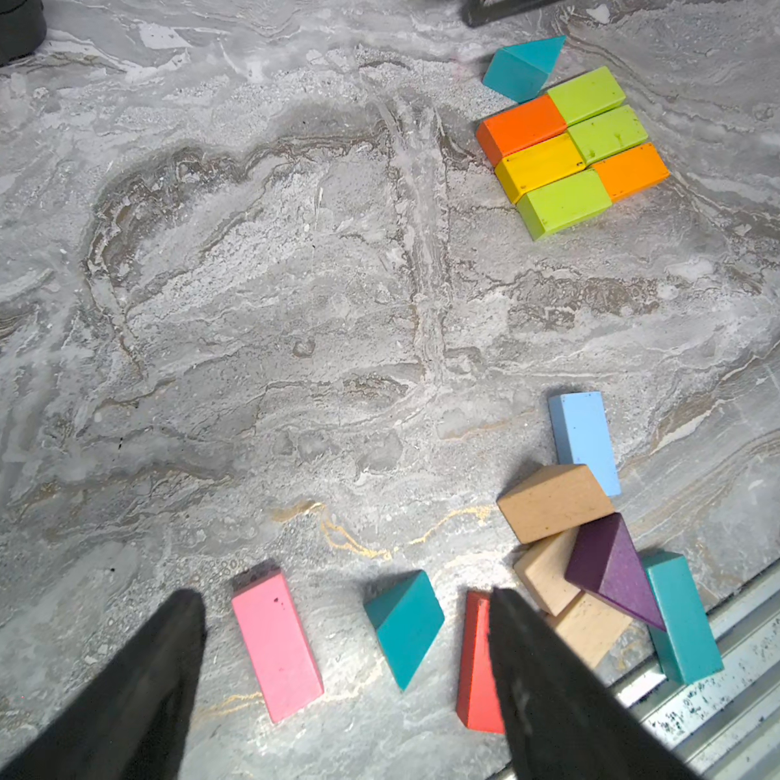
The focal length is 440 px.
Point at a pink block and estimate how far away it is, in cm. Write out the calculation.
Position in the image: (273, 632)
Endpoints: (251, 657), (305, 637)
Size in pixels = √((305 - 251)² + (657 - 637)²) = 58 px
Physical size ≈ 2.9 cm
Depth = focal length × physical size / size in pixels = 440 × 2.9 / 58 = 22.0 cm
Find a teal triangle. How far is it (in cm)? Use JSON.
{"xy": [537, 52], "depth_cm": 31.4}
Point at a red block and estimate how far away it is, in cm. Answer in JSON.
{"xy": [476, 689], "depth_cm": 23.5}
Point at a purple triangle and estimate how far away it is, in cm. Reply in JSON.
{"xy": [606, 570], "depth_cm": 22.6}
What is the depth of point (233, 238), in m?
0.285
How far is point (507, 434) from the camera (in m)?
0.280
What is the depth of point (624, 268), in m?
0.317
